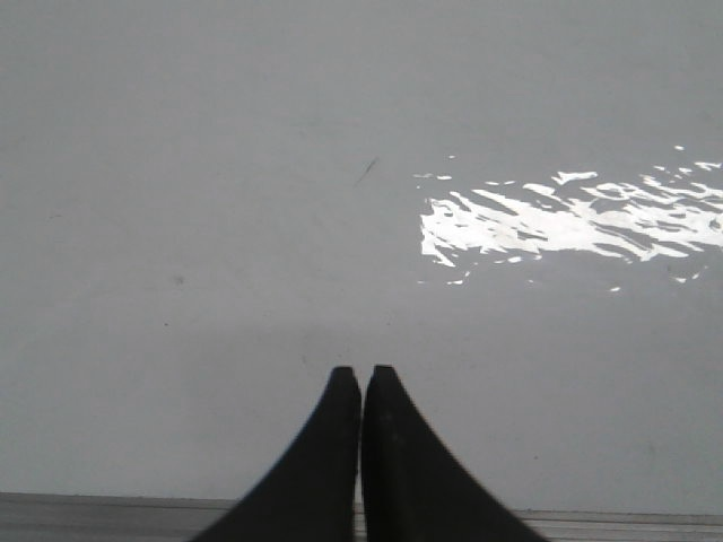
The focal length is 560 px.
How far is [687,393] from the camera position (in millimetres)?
192

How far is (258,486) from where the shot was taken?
72 mm

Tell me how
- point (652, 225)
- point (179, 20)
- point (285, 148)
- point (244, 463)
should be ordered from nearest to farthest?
point (244, 463) → point (652, 225) → point (285, 148) → point (179, 20)

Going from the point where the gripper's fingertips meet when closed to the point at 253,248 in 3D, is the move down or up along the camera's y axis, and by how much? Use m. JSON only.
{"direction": "up", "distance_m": 0.033}

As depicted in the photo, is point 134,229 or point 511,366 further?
point 134,229

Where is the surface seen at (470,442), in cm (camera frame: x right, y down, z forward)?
(3.7, 6.7, 19.2)

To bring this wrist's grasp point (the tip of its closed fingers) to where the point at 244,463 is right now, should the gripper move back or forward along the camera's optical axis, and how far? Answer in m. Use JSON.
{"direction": "forward", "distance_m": 0.079}

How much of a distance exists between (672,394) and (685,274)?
4.5 centimetres

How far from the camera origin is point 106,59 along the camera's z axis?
0.868 ft

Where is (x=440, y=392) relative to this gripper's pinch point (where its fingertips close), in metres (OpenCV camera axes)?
(0.028, 0.018, 0.083)

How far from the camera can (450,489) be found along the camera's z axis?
0.236ft

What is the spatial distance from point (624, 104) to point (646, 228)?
58mm

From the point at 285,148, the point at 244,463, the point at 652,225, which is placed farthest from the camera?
the point at 285,148

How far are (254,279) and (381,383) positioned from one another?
127 mm

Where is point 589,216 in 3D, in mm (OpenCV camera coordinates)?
(89, -13, 221)

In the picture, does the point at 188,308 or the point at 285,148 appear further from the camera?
the point at 285,148

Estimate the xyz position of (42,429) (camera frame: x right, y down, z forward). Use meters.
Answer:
(-0.116, 0.066, 0.204)

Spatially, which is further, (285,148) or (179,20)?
(179,20)

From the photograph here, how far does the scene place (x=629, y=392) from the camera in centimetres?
19.4

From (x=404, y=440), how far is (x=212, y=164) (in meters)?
0.18

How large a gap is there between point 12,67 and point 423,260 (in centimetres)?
21.6

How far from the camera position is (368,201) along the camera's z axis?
0.23 metres

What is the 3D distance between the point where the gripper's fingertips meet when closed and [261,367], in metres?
0.10

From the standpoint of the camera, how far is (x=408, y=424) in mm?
89

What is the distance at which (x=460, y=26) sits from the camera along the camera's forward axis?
0.852 feet

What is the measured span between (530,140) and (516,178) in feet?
0.06

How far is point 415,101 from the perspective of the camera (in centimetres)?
24.7
